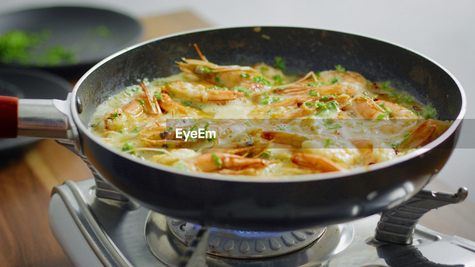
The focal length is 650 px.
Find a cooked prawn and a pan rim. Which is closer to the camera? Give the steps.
Cooked prawn: at (225, 161), depth: about 42.5 cm
Pan rim: at (269, 179), depth: about 37.3 cm
Comparison: 37.3 < 42.5
Answer: pan rim
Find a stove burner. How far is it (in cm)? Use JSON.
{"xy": [246, 240], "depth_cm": 46.3}
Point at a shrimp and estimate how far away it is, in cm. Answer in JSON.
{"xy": [208, 93], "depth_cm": 55.0}
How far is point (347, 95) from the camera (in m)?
0.535
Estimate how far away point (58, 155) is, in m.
0.654
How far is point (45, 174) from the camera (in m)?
0.624
